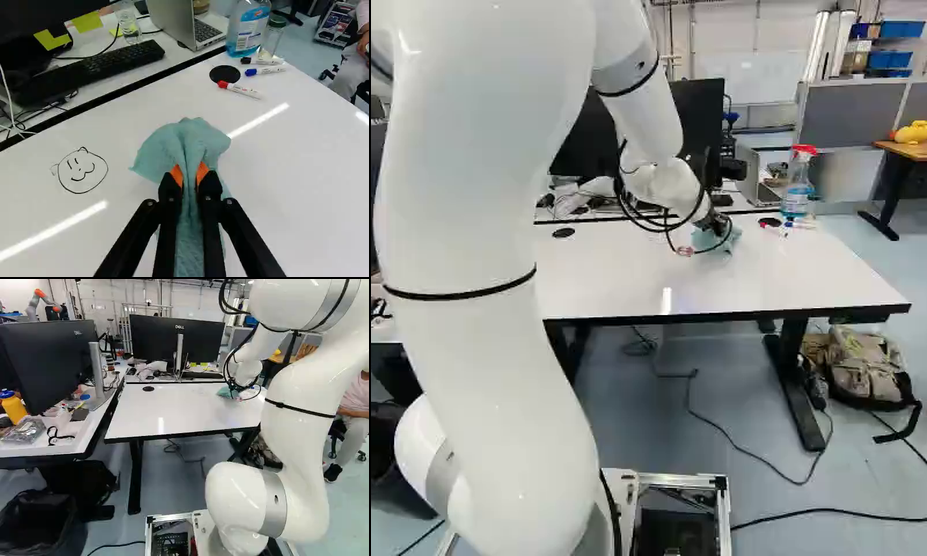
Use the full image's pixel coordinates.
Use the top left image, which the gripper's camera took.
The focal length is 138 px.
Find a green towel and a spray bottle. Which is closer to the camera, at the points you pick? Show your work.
Green towel: pixel (184, 138), depth ≈ 18.2 cm
Spray bottle: pixel (248, 28), depth ≈ 37.5 cm
Compare the depths: 18.2 < 37.5
Closer to the camera: green towel
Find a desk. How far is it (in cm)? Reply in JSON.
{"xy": [305, 173], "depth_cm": 25.6}
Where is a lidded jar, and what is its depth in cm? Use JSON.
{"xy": [273, 36], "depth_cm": 37.3}
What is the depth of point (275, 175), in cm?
25.9
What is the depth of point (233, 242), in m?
0.110
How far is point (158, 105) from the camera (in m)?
0.367
